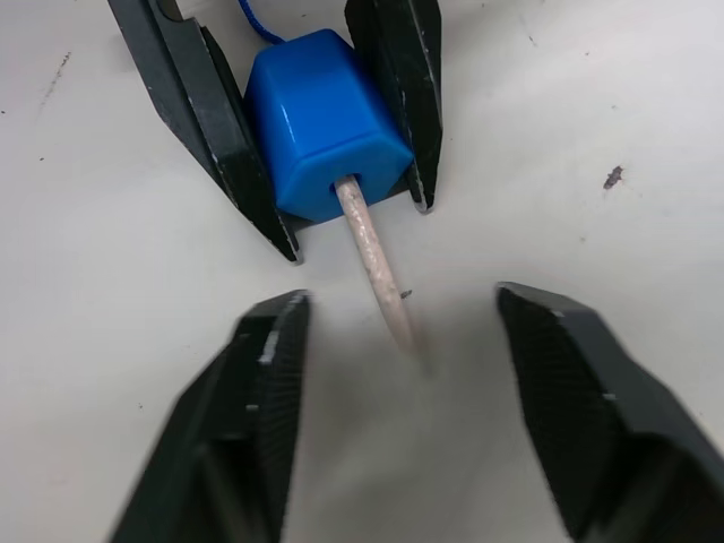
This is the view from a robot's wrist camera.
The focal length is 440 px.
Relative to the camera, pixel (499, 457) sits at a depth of 88 millimetres.
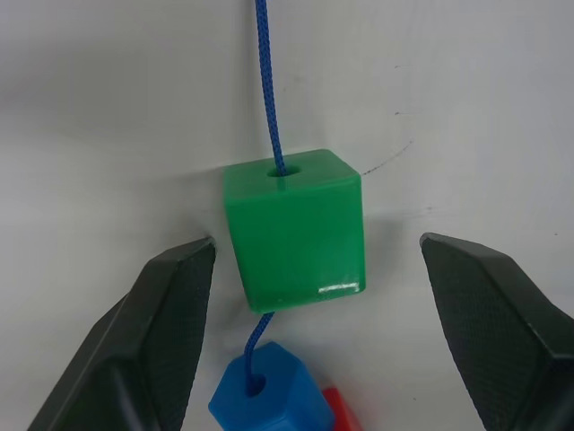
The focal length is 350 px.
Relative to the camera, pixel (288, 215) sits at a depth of 79 millimetres.
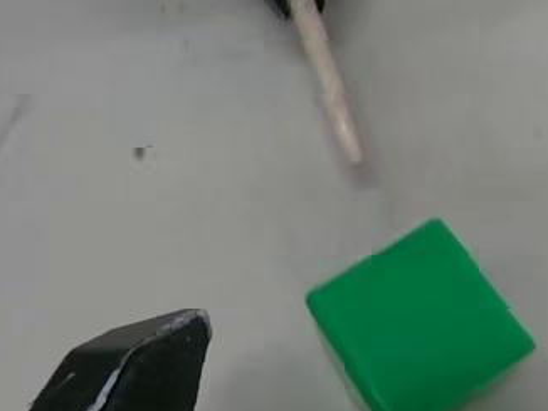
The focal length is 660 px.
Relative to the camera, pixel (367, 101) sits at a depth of 155 millimetres.
